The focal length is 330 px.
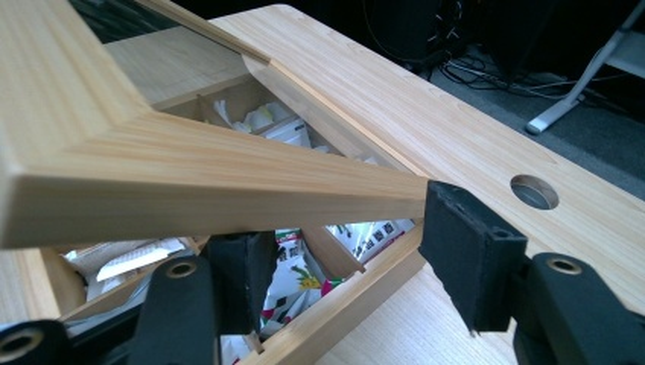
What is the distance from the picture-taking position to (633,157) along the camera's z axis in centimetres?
147.3

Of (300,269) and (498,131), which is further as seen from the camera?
(498,131)

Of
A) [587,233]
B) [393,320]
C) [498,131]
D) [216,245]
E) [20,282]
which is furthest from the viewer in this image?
[498,131]

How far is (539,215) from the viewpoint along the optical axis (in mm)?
331

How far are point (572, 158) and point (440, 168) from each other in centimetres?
145.1

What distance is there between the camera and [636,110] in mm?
1662

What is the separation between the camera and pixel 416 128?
410 mm

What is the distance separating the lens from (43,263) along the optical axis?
17.8 cm

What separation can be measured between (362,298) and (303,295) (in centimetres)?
3.5

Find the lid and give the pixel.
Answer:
(189, 183)

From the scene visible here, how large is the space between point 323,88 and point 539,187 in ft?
0.945

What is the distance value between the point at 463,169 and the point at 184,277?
357 millimetres

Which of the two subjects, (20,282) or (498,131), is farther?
(498,131)

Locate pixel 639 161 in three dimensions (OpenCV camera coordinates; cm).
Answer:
(140.5, -9.0, 145.4)

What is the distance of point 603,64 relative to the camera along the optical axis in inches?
59.34

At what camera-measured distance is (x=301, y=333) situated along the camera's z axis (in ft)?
0.544

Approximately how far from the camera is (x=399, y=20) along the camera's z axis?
154.4 centimetres

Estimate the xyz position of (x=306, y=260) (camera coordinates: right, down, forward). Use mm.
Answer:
(-10, 53, 222)
